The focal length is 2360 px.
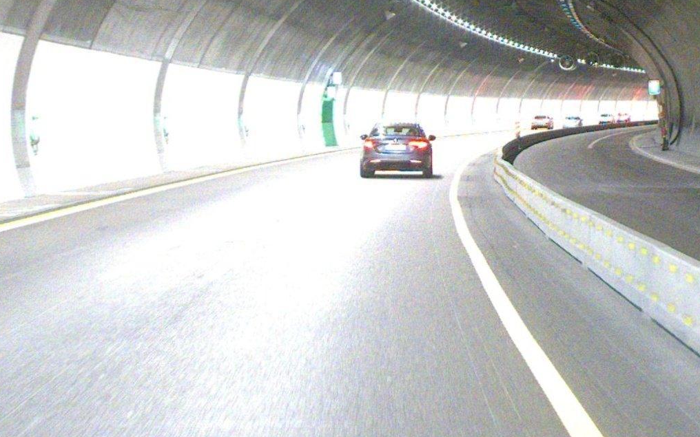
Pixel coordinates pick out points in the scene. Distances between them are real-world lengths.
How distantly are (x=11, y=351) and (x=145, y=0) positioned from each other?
38.5 m

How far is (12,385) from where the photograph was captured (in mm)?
13234

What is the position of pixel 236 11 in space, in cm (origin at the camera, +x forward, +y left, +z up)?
(6854, 330, 600)

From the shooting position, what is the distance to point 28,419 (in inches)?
458

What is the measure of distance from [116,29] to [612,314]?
113ft

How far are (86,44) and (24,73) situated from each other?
586cm

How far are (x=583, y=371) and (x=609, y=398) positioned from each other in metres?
1.34

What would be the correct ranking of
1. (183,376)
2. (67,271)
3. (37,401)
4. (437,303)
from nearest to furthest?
(37,401), (183,376), (437,303), (67,271)

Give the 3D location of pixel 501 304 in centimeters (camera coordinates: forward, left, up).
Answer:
(1905, -122, -69)

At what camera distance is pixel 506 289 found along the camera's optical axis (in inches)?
809

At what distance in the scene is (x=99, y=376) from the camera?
542 inches

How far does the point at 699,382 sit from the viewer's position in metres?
13.7

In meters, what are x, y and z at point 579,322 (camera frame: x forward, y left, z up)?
(17.57, -1.71, -0.77)

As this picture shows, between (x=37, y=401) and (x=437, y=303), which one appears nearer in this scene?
(x=37, y=401)

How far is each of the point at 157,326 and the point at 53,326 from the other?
74 cm

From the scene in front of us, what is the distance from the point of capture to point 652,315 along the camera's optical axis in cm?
1803

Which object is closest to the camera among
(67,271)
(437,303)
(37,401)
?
(37,401)

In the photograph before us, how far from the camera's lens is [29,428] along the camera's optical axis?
38.1 feet

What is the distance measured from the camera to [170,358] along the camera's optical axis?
1480cm

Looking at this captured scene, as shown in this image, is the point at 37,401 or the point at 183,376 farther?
the point at 183,376

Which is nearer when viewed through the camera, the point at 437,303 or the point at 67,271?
the point at 437,303

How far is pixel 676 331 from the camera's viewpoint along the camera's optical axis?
1679cm

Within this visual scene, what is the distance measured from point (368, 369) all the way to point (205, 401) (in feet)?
6.48
